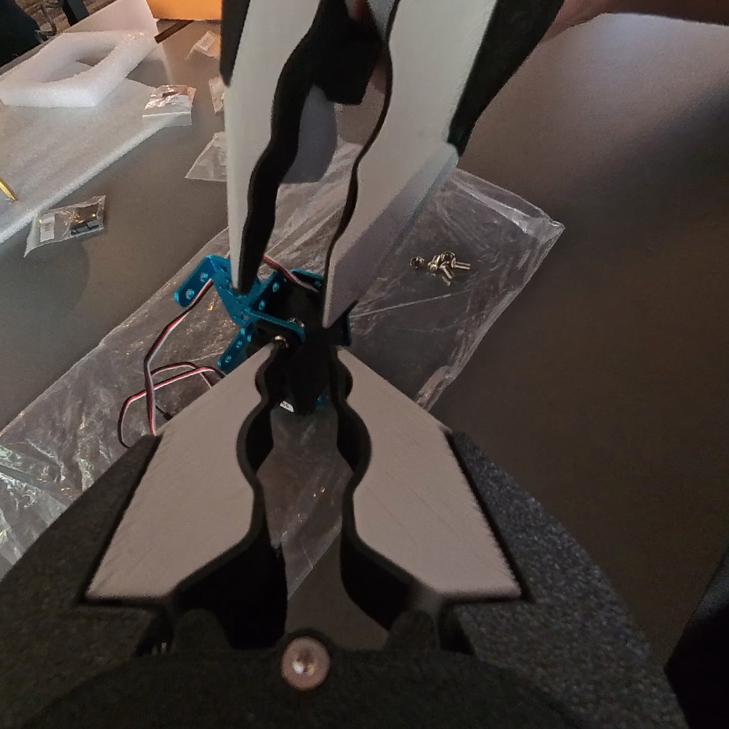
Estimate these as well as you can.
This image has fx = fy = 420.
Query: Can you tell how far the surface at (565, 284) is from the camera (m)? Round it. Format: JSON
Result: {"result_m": 0.22}
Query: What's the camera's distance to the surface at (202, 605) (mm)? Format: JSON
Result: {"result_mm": 60}
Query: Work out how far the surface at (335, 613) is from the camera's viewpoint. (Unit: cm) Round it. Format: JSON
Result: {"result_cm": 15}
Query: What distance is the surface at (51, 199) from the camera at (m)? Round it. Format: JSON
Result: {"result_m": 0.30}
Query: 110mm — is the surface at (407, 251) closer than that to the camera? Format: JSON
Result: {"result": false}
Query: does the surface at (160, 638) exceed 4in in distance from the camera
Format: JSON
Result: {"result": false}
